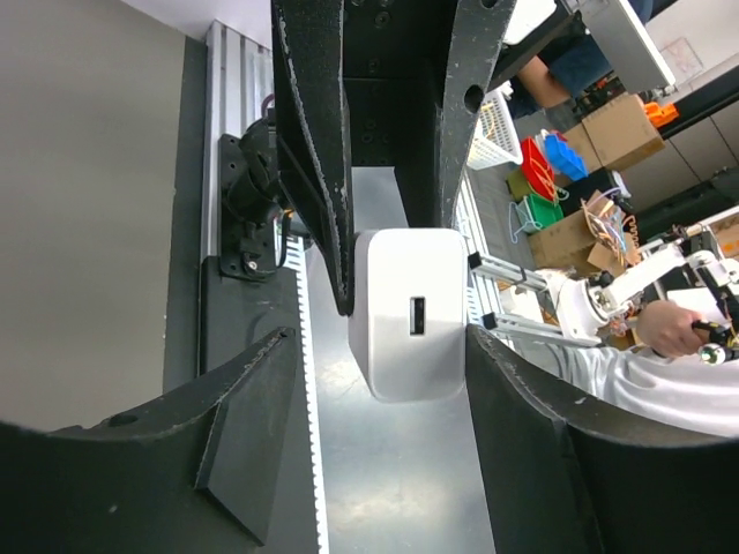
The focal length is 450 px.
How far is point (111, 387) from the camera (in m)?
0.381
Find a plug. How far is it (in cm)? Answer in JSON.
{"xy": [409, 317], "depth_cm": 13.8}
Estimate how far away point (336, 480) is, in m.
0.490
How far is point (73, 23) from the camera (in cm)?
49.3
